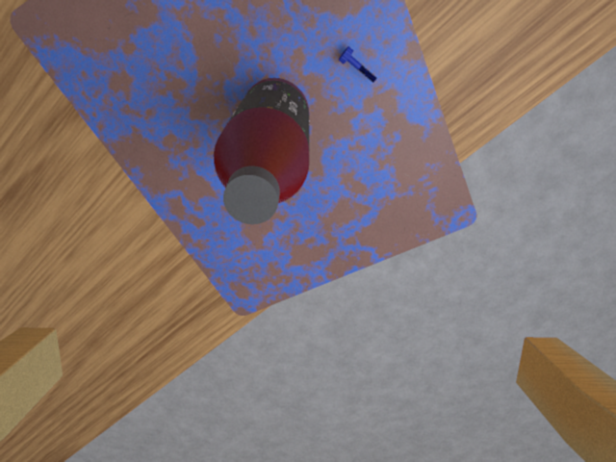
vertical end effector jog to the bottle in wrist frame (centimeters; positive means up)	+3.7
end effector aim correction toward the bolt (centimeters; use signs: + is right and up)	+5.1, +10.2
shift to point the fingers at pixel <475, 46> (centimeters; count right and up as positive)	+15.8, +11.7
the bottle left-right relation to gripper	left
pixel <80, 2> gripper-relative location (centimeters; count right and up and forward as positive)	-18.2, +15.0, +29.8
